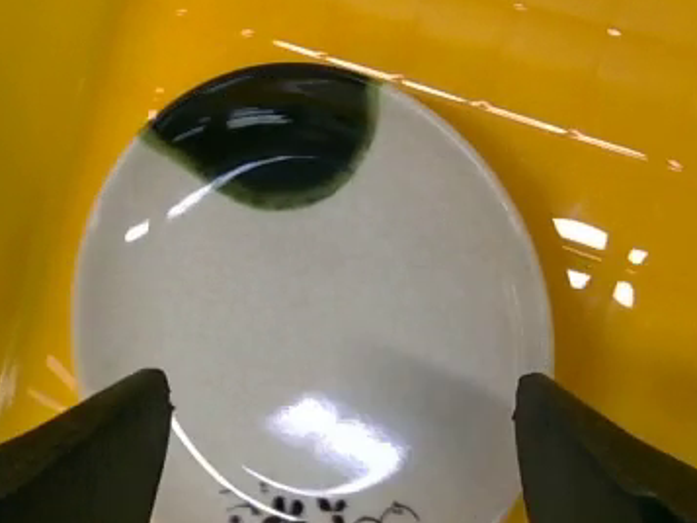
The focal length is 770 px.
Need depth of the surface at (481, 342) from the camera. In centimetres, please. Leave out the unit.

19.8

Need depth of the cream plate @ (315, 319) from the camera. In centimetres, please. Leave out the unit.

22.1

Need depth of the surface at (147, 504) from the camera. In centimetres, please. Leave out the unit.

13.5

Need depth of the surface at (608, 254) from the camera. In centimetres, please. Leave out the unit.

19.4

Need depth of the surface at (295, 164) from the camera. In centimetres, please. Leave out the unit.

21.8

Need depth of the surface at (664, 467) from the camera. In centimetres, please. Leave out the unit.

9.3

